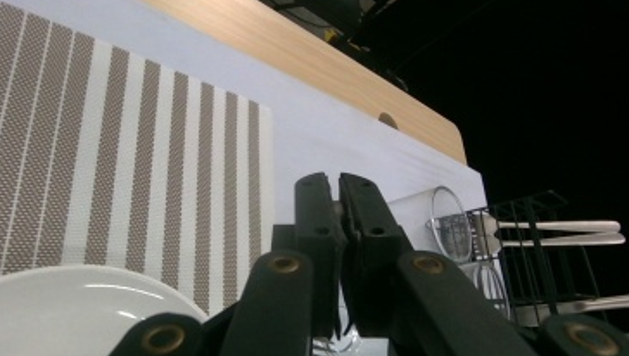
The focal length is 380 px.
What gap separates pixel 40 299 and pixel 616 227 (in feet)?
1.760

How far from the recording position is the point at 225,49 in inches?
12.94

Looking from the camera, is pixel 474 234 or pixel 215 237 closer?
pixel 215 237

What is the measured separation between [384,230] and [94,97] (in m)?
0.225

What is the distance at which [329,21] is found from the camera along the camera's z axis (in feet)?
3.637

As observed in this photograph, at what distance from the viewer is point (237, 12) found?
382mm

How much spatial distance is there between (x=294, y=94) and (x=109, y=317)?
0.260 meters

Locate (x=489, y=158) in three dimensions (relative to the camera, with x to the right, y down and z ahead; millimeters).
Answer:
(623, -70, 1364)

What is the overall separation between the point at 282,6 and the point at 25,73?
142.2 cm

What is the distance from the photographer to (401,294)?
70mm

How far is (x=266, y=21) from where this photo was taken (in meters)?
0.413

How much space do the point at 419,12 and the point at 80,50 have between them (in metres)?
1.581

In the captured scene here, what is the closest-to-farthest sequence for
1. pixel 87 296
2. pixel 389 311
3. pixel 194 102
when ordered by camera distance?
pixel 389 311
pixel 87 296
pixel 194 102

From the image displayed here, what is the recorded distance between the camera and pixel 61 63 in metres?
0.224

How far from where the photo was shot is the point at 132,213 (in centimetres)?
23.0

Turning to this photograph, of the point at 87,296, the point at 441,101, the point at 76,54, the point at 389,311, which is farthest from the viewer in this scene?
the point at 441,101

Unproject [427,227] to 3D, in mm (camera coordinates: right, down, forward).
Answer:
(83, 37, 282)

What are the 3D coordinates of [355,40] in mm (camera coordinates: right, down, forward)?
(194, -665, 1831)

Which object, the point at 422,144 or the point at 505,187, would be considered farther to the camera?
the point at 505,187

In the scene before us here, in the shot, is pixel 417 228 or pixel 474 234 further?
pixel 474 234

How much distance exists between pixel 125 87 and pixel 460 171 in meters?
0.539

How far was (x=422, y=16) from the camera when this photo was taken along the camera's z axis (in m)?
1.575

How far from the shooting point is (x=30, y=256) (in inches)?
7.31
